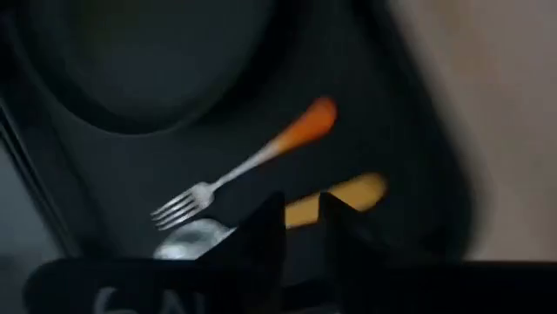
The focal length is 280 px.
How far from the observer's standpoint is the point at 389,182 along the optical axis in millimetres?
182

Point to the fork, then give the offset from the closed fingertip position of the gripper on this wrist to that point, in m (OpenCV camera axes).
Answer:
[261, 157], offset (-0.024, -0.021, 0.098)

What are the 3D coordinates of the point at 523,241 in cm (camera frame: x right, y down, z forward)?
(14.3, 4.8, 16.4)

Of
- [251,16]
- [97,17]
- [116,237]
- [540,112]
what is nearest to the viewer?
[540,112]

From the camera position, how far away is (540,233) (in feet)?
0.528

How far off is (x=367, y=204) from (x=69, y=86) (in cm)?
26.0

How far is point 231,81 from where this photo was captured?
0.626 ft

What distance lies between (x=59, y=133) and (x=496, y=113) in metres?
0.364

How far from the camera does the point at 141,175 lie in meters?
0.252

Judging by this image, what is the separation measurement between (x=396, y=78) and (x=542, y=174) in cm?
9.6

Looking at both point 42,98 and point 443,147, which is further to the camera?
point 42,98

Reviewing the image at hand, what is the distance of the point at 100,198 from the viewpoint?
0.913ft

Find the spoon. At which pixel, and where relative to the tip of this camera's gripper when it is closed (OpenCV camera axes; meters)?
(348,192), offset (0.035, 0.003, 0.078)

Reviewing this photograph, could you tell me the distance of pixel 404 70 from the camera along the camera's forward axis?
0.166 meters

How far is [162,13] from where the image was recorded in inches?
8.24

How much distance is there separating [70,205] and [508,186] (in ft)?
1.214

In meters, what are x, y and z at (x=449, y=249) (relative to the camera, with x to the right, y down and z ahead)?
(0.107, 0.057, 0.177)

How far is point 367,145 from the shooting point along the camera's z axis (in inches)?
7.15

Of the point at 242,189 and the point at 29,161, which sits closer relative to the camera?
the point at 242,189
